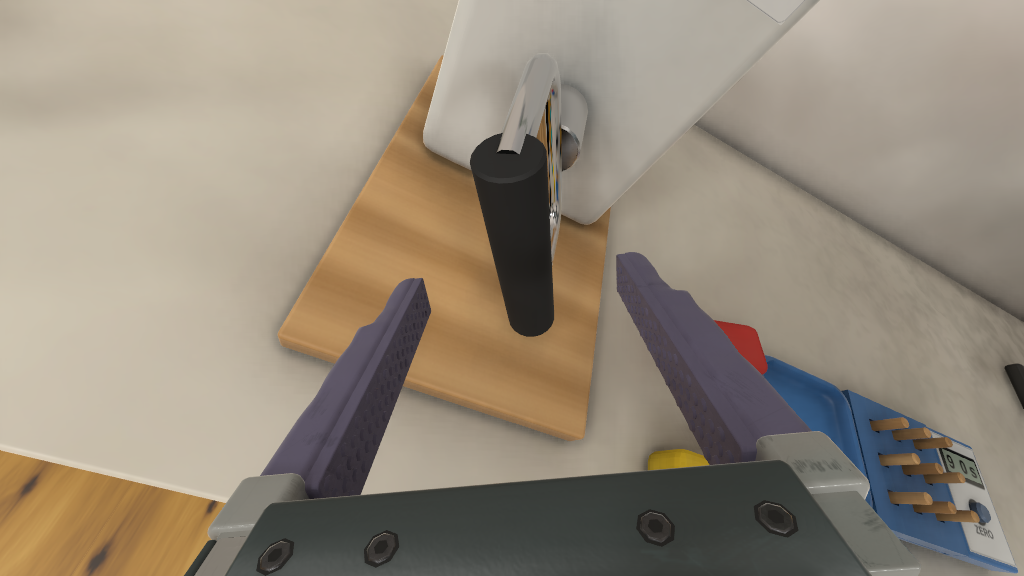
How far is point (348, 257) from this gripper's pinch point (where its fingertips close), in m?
0.14

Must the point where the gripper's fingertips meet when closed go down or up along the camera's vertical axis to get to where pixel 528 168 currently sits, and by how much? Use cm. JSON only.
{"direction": "up", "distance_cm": 3.9}

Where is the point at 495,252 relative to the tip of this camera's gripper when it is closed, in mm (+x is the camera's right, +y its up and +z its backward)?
(-11, 14, -5)

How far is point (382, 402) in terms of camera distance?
110mm

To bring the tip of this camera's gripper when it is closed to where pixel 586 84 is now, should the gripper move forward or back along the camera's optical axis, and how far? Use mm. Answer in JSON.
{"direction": "forward", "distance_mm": 67}

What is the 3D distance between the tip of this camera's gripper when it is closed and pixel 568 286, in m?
0.15

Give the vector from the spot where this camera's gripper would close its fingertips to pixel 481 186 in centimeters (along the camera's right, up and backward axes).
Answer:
(-1.5, 3.4, 2.8)

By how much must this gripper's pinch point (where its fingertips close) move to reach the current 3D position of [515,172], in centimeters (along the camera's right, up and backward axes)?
(-0.2, 3.8, 3.4)

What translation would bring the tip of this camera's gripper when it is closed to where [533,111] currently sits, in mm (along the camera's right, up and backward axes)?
(5, 67, 15)

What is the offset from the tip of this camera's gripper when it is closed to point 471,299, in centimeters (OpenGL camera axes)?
(-3.2, -1.0, -10.4)

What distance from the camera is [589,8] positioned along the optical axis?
0.20 m

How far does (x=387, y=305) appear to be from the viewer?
147 mm

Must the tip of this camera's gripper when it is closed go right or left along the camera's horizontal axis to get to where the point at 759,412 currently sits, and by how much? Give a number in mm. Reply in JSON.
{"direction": "right", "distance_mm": 46}

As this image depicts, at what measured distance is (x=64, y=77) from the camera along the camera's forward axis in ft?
0.81

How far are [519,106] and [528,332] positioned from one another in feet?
0.40

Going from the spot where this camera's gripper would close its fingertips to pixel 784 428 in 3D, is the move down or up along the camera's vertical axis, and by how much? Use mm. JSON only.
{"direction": "down", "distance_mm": 28}

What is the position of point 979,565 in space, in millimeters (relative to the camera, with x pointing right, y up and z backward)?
(459, -272, -385)

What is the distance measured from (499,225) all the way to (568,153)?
10.2 cm

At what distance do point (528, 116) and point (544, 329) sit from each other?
0.393 ft

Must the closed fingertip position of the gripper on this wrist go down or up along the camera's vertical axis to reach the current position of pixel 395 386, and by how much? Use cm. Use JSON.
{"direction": "down", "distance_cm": 3.3}
